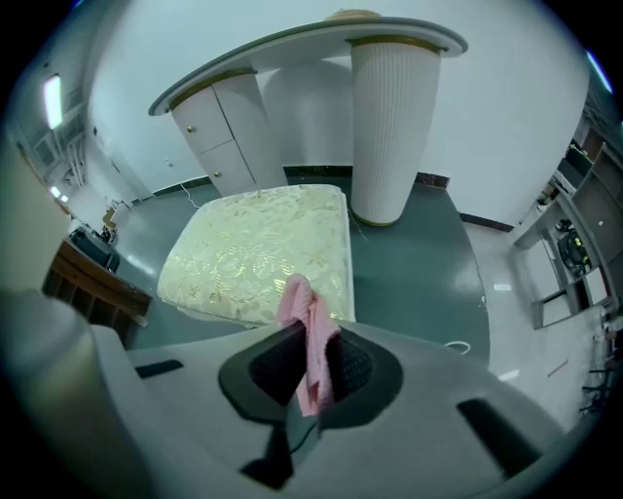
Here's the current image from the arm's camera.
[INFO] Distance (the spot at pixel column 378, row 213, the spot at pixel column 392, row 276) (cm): 29.1
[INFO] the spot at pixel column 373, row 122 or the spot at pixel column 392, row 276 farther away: spot at pixel column 392, row 276
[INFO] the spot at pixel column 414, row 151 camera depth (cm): 38.9
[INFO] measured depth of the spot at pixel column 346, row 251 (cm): 18.8
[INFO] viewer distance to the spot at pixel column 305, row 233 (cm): 20.6
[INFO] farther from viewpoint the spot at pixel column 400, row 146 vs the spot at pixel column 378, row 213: spot at pixel column 378, row 213
